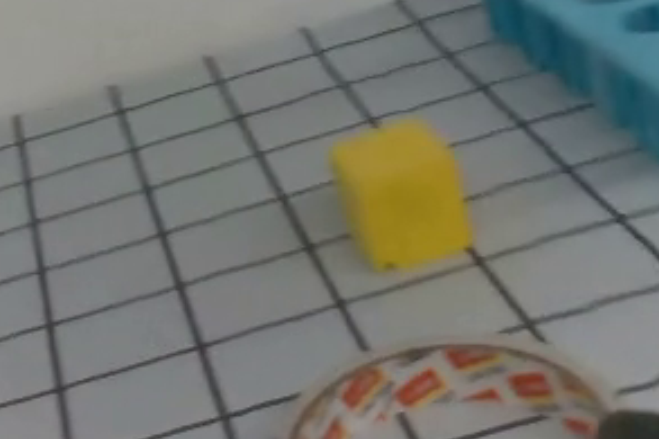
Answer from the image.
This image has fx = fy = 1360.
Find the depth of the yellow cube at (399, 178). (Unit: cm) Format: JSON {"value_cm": 46.0}
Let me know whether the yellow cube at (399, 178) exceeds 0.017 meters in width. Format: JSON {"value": true}
